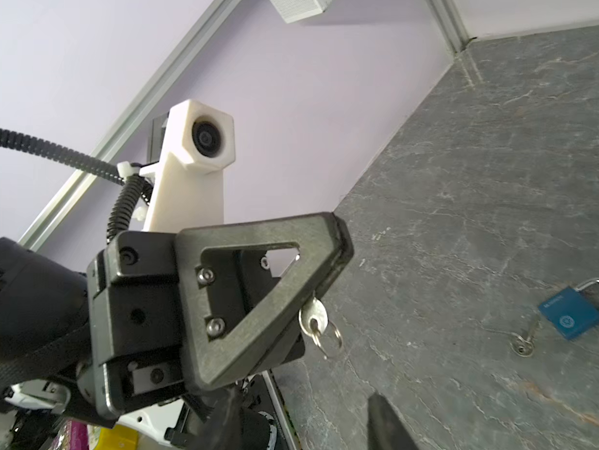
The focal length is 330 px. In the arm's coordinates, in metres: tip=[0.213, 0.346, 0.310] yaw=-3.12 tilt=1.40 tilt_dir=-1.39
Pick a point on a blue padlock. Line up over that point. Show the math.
Blue padlock: pixel (567, 309)
Where the gripper would land: below the image
Gap right in the image: about 0.084 m
Gap up in the image: about 0.145 m
Image right, in the arm's axes = (cos(yaw), sin(yaw)) = (cos(-3.12), sin(-3.12)) = (-1.000, -0.022)
Image up, in the arm's axes = (-sin(yaw), cos(yaw)) = (0.022, -1.000)
Move = gap right * image right + gap up * image up = 0.084 * (-1.000, -0.022) + 0.145 * (0.022, -1.000) = (-0.081, -0.147) m
Goal = tip + move = (0.213, 0.346) + (-0.081, -0.147) = (0.132, 0.199) m
Distance to move = sqrt((-0.081)^2 + (-0.147)^2) = 0.168 m
Lined up already (within 0.02 m)? 0.168 >= 0.02, so no
